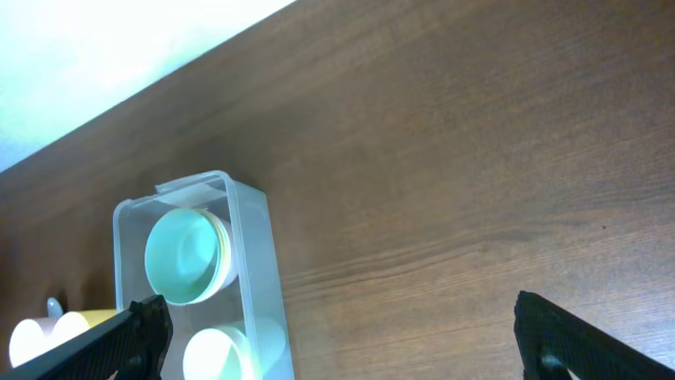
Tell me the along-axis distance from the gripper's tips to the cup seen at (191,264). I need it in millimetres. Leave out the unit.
314

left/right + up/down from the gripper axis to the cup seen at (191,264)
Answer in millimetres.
left: 201, down: 221

